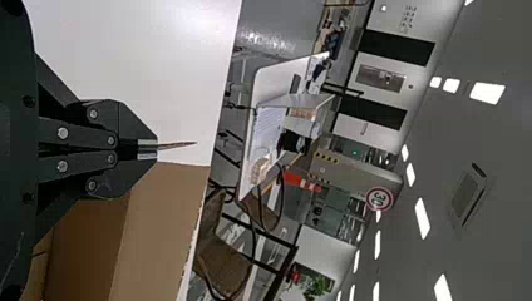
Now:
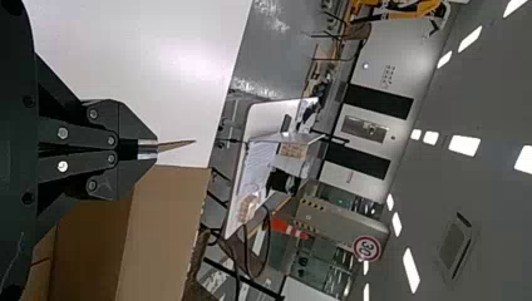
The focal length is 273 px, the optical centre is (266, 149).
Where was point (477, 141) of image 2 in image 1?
[501, 88]
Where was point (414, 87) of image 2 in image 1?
[437, 29]
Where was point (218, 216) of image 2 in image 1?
[233, 175]
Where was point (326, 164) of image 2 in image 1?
[340, 117]
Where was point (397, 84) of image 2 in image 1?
[417, 27]
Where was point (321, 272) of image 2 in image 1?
[335, 220]
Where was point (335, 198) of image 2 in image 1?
[349, 150]
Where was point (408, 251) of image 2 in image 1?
[420, 201]
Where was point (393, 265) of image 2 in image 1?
[405, 213]
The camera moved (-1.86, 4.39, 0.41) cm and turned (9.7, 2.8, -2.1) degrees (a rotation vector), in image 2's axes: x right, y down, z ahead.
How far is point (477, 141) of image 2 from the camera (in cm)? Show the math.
Match in image 1: (501, 88)
Lens distortion: small
Without the rotation = (501, 88) rotated by (-9.7, -2.8, 2.1) degrees = (476, 144)
Disparity in y = 144 - 141 = 3 px, too small to triangulate
Depth: about 406.5 cm
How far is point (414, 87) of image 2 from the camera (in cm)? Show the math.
Match in image 1: (437, 29)
Lens distortion: small
Without the rotation = (437, 29) rotated by (-9.7, -2.8, 2.1) degrees = (414, 89)
Disparity in y = 89 - 87 = 2 px, too small to triangulate
Depth: about 930.0 cm
